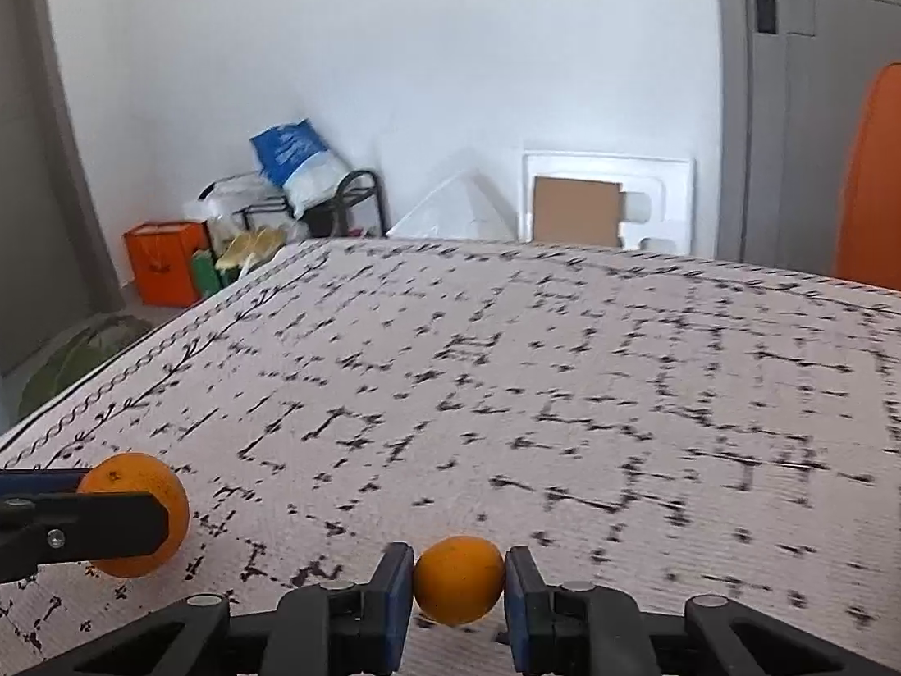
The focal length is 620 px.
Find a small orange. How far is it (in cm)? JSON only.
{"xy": [461, 572], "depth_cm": 12.4}
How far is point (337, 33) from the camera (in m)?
1.573
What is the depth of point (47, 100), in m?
1.872
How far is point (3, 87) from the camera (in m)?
1.699
